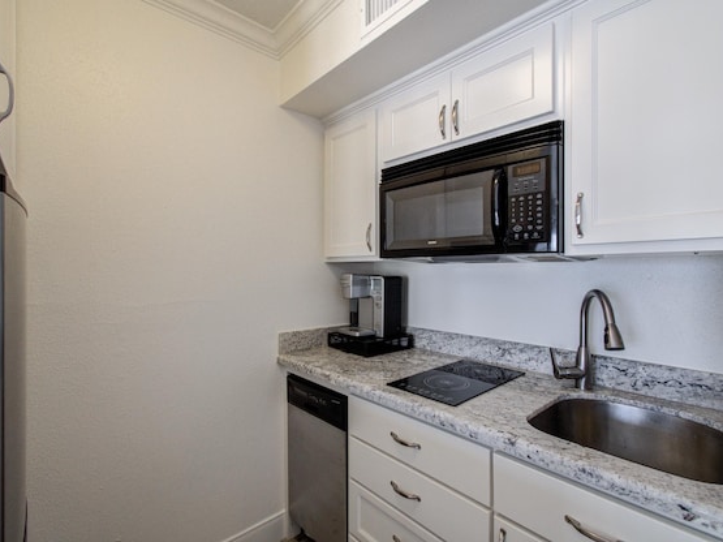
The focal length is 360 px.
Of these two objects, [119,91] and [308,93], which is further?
[308,93]

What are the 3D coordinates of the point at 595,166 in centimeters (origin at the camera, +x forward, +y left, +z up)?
(107, -71, 32)

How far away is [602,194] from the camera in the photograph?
3.48 feet

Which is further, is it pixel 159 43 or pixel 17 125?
pixel 159 43

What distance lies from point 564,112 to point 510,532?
1260 millimetres

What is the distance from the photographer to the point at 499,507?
3.30ft

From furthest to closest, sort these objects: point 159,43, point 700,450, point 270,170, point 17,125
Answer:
point 270,170
point 159,43
point 17,125
point 700,450

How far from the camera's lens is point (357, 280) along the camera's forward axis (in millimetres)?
2001

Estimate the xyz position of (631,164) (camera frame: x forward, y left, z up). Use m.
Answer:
(1.00, -0.77, 0.30)

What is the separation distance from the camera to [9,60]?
39.7 inches

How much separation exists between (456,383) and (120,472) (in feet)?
4.52

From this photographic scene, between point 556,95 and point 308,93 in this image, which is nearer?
point 556,95

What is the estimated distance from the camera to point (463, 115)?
1393mm

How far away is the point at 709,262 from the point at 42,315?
2255mm

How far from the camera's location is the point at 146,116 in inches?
59.8

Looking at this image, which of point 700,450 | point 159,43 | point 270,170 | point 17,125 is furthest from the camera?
point 270,170

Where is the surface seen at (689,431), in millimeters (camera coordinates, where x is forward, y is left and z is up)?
(1067, -999, -489)

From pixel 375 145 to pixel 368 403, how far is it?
1.20 m

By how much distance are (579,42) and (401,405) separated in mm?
1302

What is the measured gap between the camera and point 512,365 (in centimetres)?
160

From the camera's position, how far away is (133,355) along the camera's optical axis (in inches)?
58.9

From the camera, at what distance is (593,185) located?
3.54 ft

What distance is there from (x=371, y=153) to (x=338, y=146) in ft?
1.00
